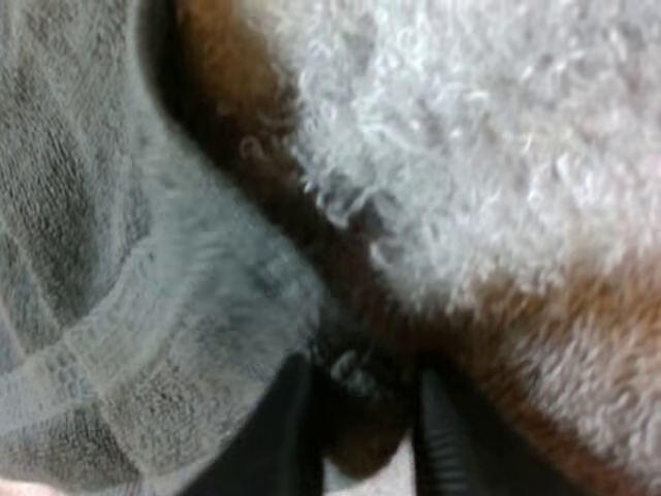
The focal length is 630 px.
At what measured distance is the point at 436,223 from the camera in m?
0.104

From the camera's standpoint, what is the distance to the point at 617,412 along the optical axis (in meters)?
0.095

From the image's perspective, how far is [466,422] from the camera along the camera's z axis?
3.20 inches

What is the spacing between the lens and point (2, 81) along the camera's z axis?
169mm

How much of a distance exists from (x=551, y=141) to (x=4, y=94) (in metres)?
0.146

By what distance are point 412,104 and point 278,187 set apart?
3.4cm

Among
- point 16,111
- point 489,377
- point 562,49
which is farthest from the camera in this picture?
point 16,111

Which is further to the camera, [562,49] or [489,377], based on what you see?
[489,377]

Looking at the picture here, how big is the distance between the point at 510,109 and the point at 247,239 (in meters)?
0.057

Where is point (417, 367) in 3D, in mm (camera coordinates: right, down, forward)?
(14, 20, 113)

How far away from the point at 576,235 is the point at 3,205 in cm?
15.4

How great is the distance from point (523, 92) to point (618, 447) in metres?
0.055

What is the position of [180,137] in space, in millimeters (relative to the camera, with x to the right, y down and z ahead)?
(-32, -24, 129)

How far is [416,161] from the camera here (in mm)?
103

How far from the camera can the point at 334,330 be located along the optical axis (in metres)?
0.114

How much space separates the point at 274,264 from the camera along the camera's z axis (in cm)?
12.1

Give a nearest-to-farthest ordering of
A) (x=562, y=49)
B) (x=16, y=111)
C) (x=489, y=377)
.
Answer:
1. (x=562, y=49)
2. (x=489, y=377)
3. (x=16, y=111)

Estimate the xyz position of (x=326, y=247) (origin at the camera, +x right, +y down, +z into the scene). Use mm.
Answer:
(-2, -2, 119)

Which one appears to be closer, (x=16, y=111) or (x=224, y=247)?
(x=224, y=247)

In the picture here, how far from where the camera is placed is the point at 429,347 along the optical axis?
0.113 meters

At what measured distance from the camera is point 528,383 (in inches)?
4.06

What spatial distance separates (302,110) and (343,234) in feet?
0.078
